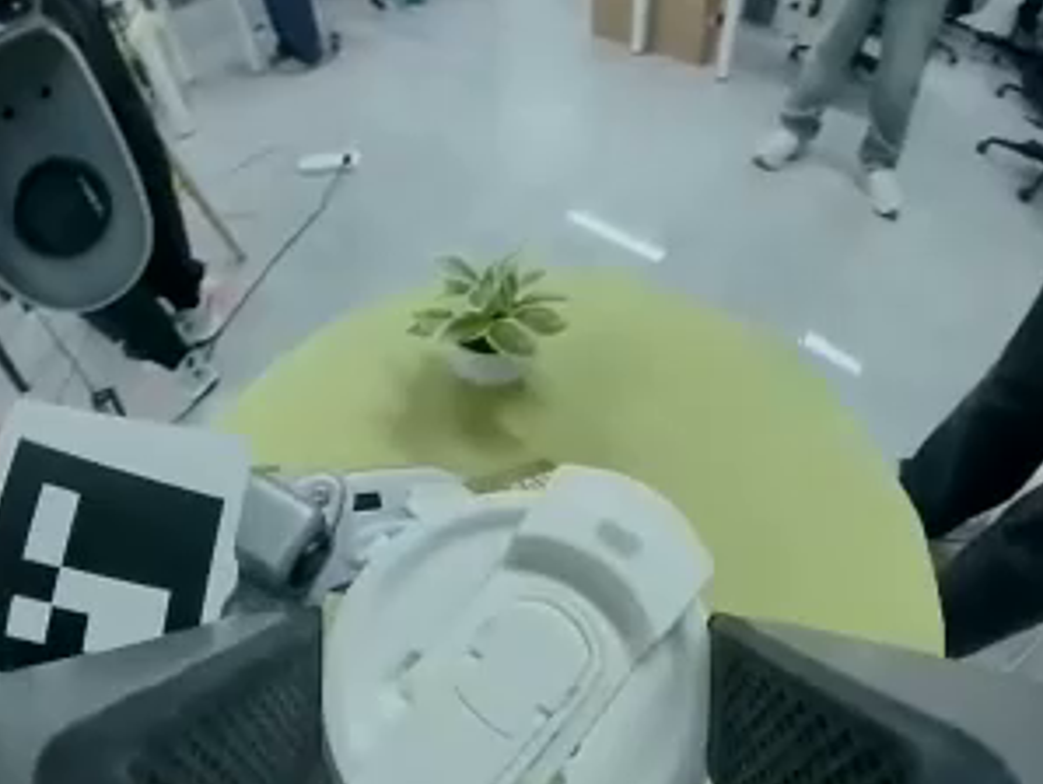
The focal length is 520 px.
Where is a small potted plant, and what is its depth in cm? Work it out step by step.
Position in the image: (491, 313)
Edge pixels: (441, 273), (534, 352)
Size in the image = √((534 − 441)² + (352 − 273)²) = 122 px
Physical size ≈ 8.6 cm
Depth = focal length × physical size / size in the image = 520 × 8.6 / 122 = 36.7 cm
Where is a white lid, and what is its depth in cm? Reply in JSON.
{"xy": [512, 659], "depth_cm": 9.2}
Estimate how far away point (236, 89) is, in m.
2.323
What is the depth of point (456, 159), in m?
1.812
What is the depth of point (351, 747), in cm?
9.2
